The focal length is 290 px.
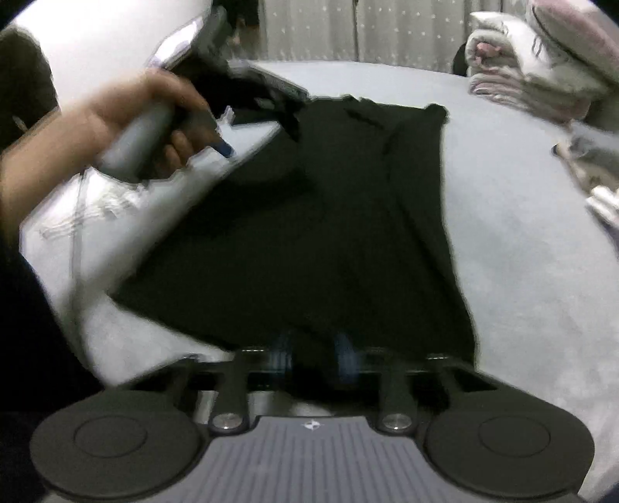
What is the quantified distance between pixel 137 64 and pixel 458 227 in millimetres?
2291

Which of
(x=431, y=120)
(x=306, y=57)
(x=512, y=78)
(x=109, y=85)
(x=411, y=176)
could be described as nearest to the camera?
(x=109, y=85)

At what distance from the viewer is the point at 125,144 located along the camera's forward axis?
0.172 m

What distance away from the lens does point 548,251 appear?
0.220 metres

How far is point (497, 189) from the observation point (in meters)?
0.298

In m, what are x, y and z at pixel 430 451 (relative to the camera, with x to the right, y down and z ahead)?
(0.023, 0.035, 0.045)

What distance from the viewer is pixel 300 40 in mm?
2001

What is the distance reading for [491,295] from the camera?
191mm

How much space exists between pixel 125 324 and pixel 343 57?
2674 mm

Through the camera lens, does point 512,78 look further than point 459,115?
Yes

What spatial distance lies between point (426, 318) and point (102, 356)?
9.40 inches

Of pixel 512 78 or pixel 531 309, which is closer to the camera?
pixel 531 309

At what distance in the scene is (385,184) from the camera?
0.984 feet

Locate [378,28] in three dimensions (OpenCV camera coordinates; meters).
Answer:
(0.551, -2.003, 1.737)

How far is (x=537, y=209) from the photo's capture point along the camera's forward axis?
27.0 cm

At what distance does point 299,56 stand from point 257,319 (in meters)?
2.763

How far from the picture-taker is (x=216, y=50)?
20.0 cm

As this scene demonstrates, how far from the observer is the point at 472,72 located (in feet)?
2.560

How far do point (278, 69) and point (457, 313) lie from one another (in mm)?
1367

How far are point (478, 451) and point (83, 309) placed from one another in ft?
0.945

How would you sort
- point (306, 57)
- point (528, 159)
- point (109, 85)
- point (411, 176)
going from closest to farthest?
1. point (109, 85)
2. point (411, 176)
3. point (528, 159)
4. point (306, 57)

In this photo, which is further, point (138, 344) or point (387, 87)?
point (387, 87)

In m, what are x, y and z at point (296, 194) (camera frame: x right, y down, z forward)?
(-0.017, -0.078, 0.295)
